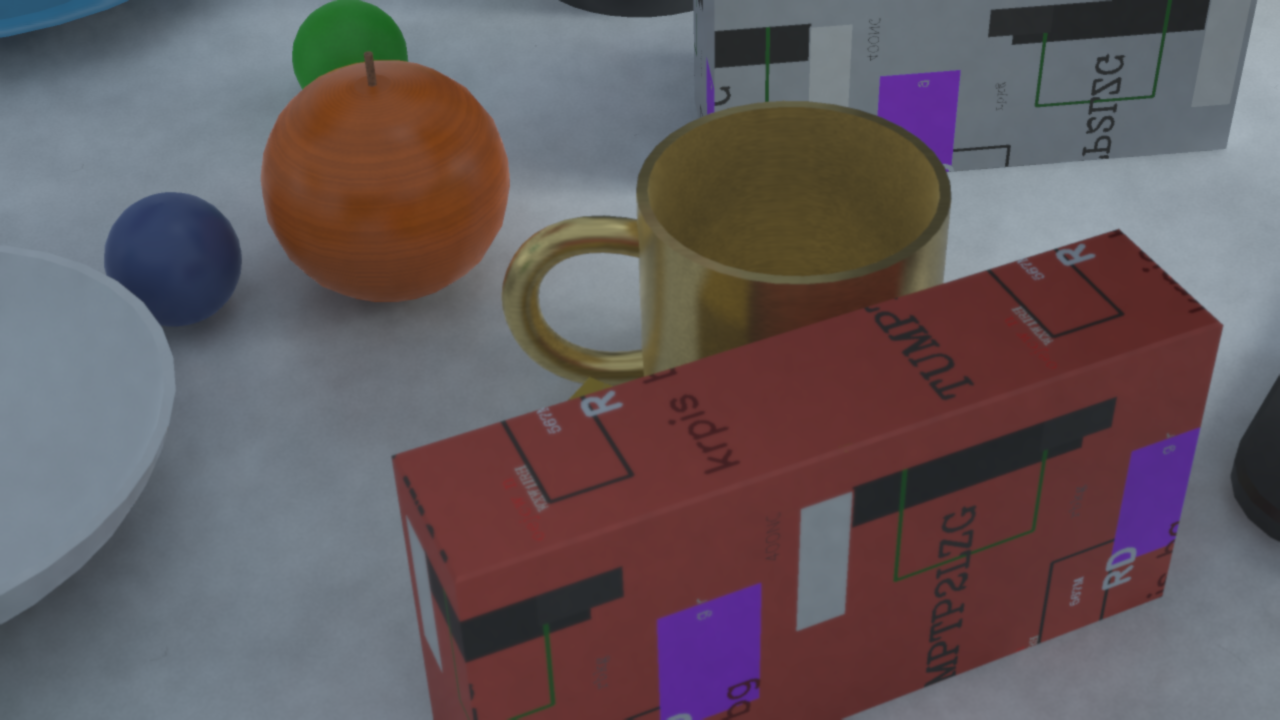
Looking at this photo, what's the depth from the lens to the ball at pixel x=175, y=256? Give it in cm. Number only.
53.6
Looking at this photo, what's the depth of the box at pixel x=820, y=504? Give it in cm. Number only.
39.1
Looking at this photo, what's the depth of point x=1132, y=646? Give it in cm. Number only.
45.8
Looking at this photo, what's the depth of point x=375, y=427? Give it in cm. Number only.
52.6
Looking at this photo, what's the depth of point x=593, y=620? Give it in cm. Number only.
38.3
